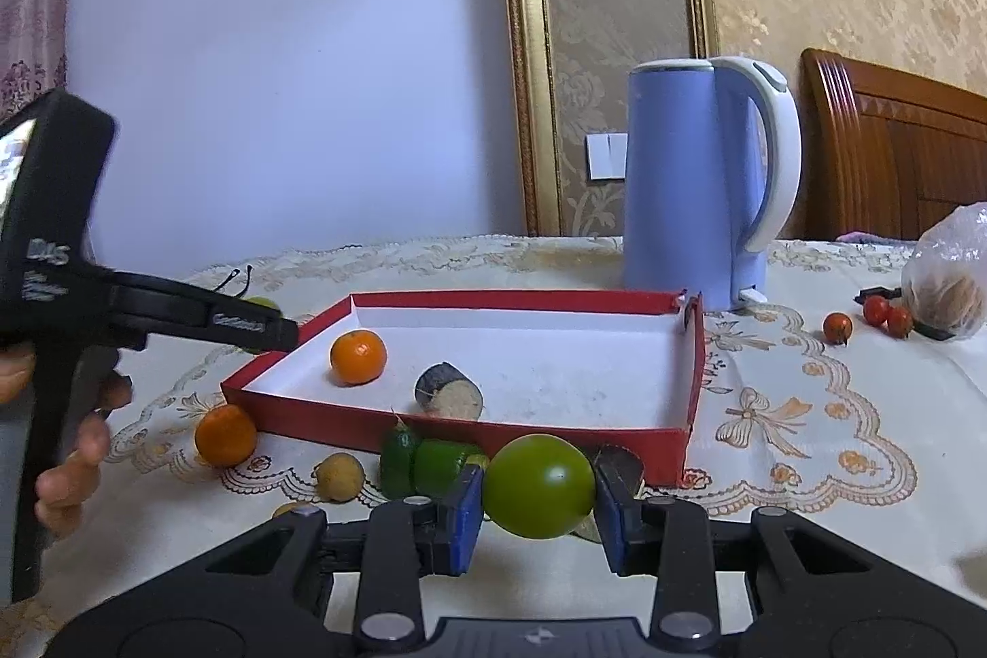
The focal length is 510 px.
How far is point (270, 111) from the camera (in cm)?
94.8
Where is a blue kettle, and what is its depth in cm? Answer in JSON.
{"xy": [704, 213], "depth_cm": 41.7}
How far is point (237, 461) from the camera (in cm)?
28.5
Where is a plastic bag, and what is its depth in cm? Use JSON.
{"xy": [960, 265], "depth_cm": 31.0}
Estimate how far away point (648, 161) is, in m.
0.43
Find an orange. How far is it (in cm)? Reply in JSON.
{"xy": [224, 437], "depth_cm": 27.7}
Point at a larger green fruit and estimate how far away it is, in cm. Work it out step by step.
Location: (538, 483)
Opposite edges: (539, 434), (539, 538)
Apparent span = 538 - 434 = 104 px
Physical span ≈ 2.9 cm
Depth = focal length × physical span / apparent span = 510 × 2.9 / 104 = 14.2 cm
